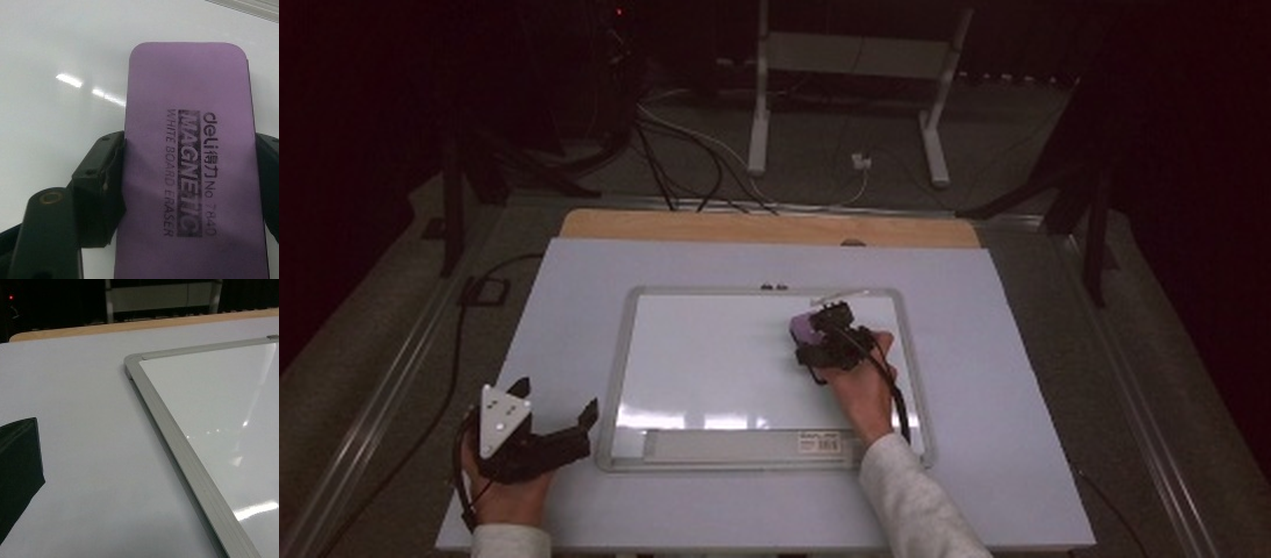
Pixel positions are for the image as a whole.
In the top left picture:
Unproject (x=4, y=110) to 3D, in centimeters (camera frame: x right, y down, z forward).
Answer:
(-7.0, -1.5, 13.8)

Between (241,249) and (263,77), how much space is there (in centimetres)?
9.5

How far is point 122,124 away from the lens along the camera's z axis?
0.129 meters

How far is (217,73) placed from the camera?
9.0 centimetres

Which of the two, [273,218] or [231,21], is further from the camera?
[231,21]

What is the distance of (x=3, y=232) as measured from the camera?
0.213 feet

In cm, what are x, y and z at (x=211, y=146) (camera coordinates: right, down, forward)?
(2.4, 0.3, 8.4)

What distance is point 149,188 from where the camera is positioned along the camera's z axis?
83mm

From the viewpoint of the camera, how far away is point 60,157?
127mm

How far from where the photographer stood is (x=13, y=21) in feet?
0.511

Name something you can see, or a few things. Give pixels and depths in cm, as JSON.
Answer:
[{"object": "flat purple rectangular whiteboard eraser", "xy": [189, 144], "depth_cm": 8.5}]

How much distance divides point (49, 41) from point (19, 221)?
9.8cm

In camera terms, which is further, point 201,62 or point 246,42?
point 246,42

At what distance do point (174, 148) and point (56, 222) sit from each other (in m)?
0.044

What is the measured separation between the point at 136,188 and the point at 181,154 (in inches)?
0.75

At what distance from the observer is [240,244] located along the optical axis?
0.075 metres

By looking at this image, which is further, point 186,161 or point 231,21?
point 231,21

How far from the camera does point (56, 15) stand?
15.4 centimetres
